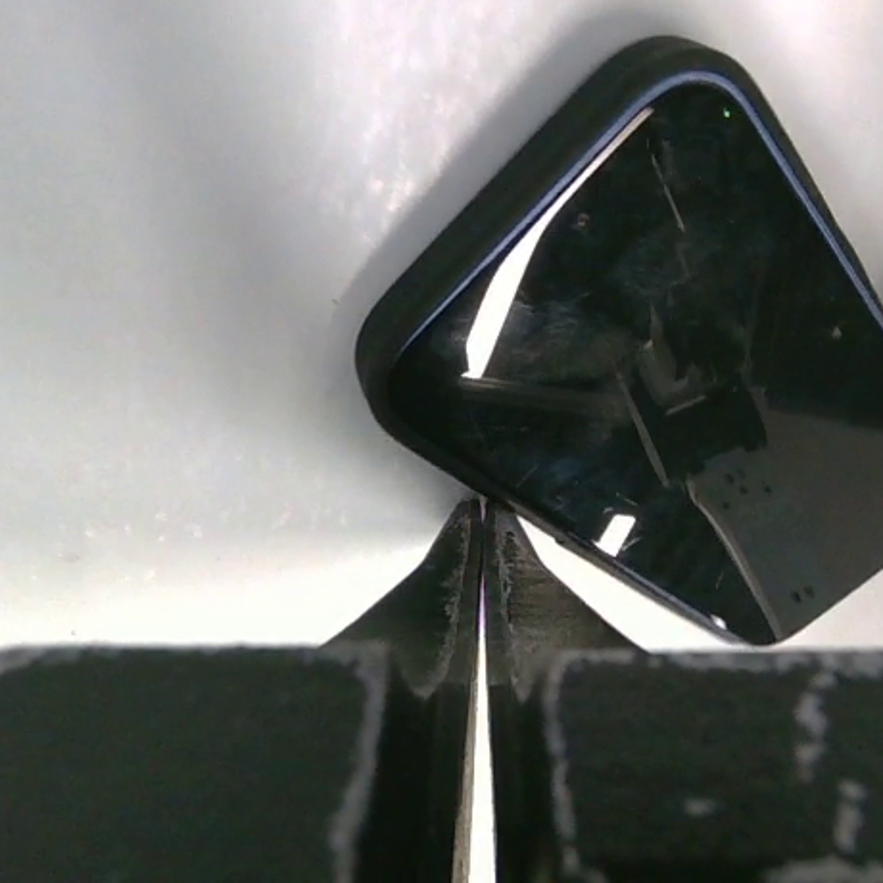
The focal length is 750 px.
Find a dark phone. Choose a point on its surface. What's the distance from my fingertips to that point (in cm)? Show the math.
Where the fingertips would meet: at (483, 511), depth ≈ 14.9 cm
Dark phone: at (642, 344), depth ≈ 12.6 cm
Forward = object depth - fingertip depth = 12.6 - 14.9 = -2.3 cm
Right of the fingertips ≈ 2.7 cm
Down from the fingertips ≈ -3.1 cm
Distance = sqrt(forward^2 + right^2 + down^2) = sqrt((-2.3)^2 + 2.7^2 + (-3.1)^2) = 4.7 cm
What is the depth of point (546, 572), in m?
0.10
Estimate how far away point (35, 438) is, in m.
0.11
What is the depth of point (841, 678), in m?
0.03
